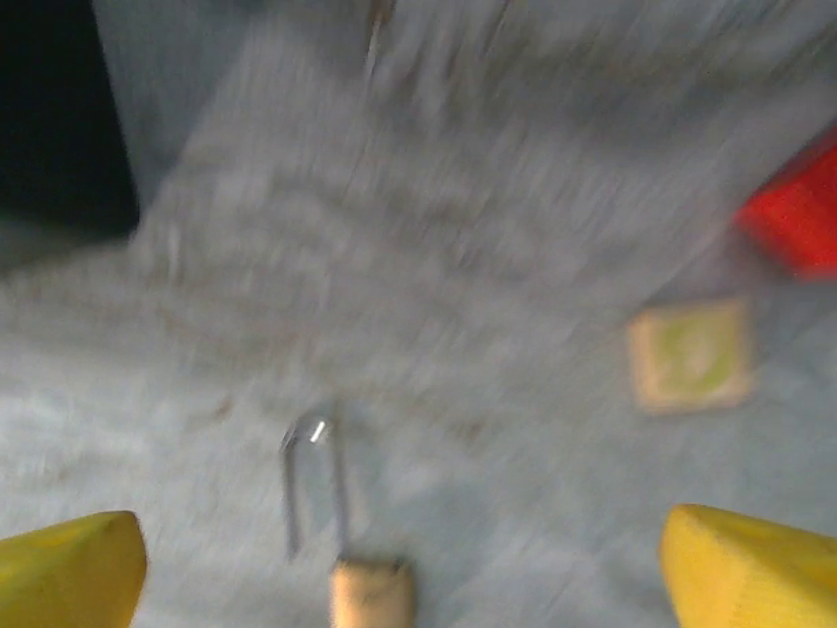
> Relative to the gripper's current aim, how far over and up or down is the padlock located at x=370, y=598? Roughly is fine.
1 cm to the left and 10 cm down.
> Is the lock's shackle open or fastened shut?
Open
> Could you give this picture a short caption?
Blurry gripper view of a padlock and a block on a grey surface
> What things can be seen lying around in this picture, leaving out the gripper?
An open padlock, a wooden block with a green marking, a red object and a black object
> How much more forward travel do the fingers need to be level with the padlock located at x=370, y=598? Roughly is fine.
Looks like 7 cm.
